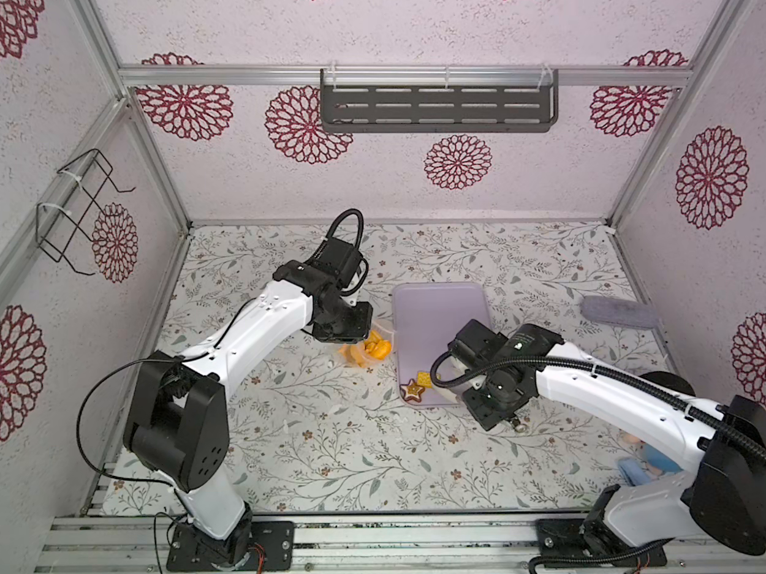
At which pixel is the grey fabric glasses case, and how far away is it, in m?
(612, 310), 1.020 m
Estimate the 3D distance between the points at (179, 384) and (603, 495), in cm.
64.6
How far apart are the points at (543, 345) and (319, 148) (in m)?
0.749
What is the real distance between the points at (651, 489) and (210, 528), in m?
0.575
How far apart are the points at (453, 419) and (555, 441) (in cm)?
19.5
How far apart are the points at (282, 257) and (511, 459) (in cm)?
70.1
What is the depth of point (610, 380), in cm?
50.7
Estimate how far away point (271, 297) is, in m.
0.582
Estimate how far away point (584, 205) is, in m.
1.256
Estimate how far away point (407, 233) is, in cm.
122.6
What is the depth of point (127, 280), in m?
1.015
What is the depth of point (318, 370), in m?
0.966
